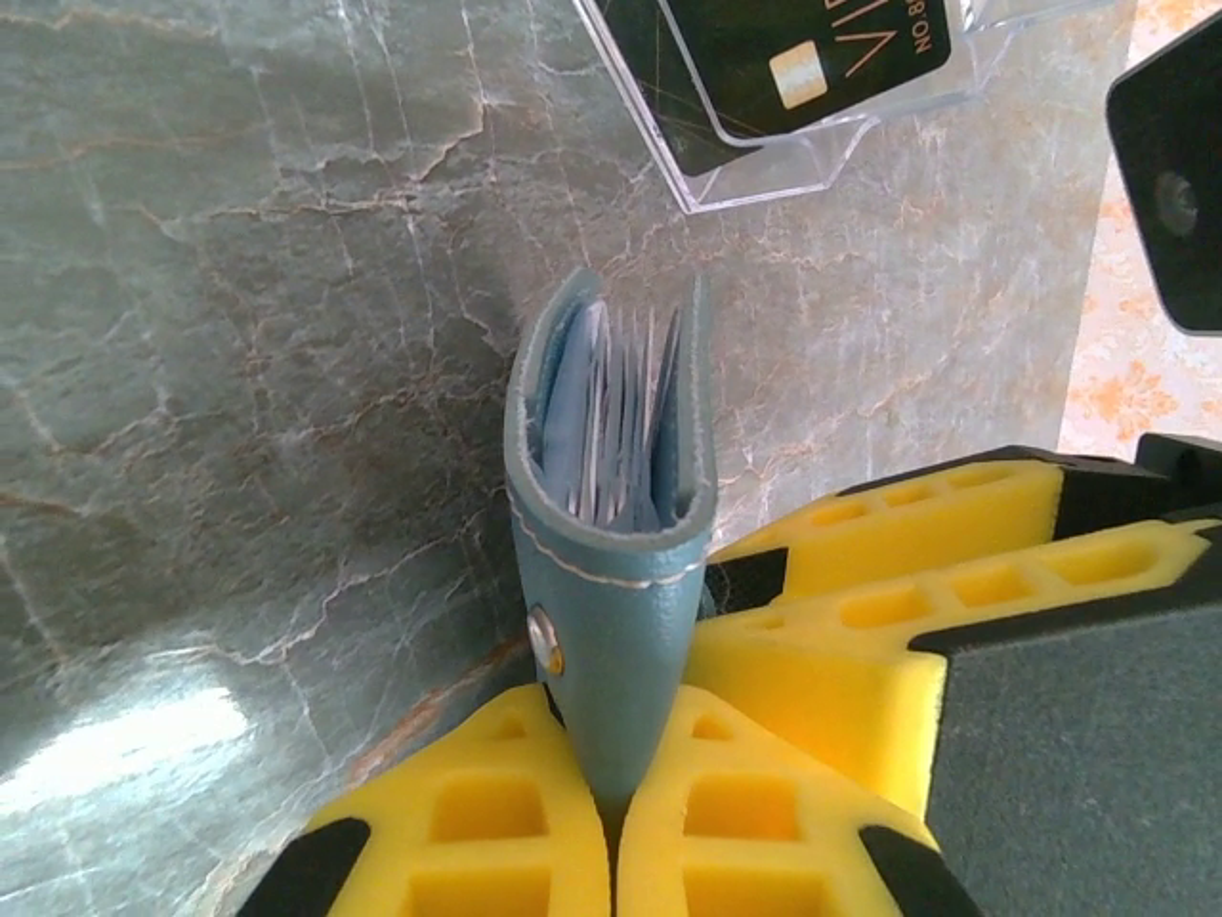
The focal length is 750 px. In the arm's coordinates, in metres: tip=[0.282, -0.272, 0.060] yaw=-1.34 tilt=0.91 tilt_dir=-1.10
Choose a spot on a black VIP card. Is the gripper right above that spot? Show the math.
Black VIP card: pixel (783, 65)
Spot straight below the gripper: (382, 627)
Error right in the image ≈ 0.079 m
Error up in the image ≈ 0.092 m
Image right, in the arm's axes = (cos(yaw), sin(yaw)) = (cos(-1.34), sin(-1.34)) = (0.229, -0.973)
Image up, in the arm's axes = (-sin(yaw), cos(yaw)) = (0.973, 0.229)
Move = error right × image right + error up × image up = 0.079 × (0.229, -0.973) + 0.092 × (0.973, 0.229) = (0.108, -0.056) m
Goal = tip + move = (0.282, -0.272) + (0.108, -0.056) = (0.390, -0.328) m
Distance to move = √(0.108² + (-0.056)²) = 0.122 m
Lined up (within 0.02 m)? 0.122 ≥ 0.02, so no
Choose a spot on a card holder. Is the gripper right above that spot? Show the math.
Card holder: pixel (625, 591)
Spot straight below the gripper: (382, 627)
Error right in the image ≈ -0.017 m, after correcting for the viewing angle (in raw pixels, the point is right of the landing spot)
Error up in the image ≈ 0.031 m
Image right, in the arm's axes = (cos(yaw), sin(yaw)) = (cos(-1.34), sin(-1.34)) = (0.229, -0.973)
Image up, in the arm's axes = (-sin(yaw), cos(yaw)) = (0.973, 0.229)
Move = error right × image right + error up × image up = -0.017 × (0.229, -0.973) + 0.031 × (0.973, 0.229) = (0.026, 0.024) m
Goal = tip + move = (0.282, -0.272) + (0.026, 0.024) = (0.308, -0.248) m
Distance to move = √(0.026² + 0.024²) = 0.035 m
Lined up (within 0.02 m)? 0.035 ≥ 0.02, so no
